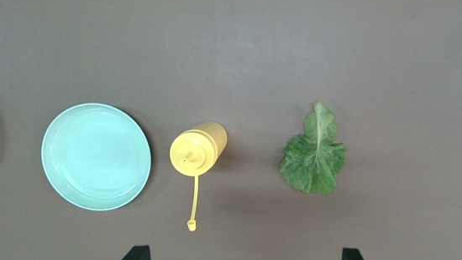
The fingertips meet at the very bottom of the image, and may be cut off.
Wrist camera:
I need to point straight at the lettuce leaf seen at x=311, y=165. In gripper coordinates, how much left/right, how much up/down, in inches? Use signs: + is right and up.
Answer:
3.5, -1.6
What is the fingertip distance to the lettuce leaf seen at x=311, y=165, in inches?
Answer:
17.3
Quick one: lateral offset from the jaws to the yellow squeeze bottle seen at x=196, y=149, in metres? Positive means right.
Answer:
-0.085
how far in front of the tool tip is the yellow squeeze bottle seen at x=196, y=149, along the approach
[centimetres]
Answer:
27.6
